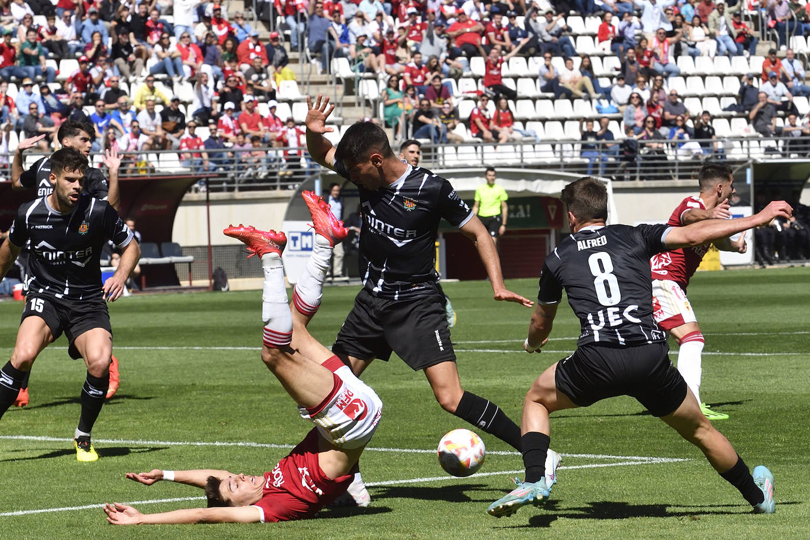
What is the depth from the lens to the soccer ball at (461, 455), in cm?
1333.6
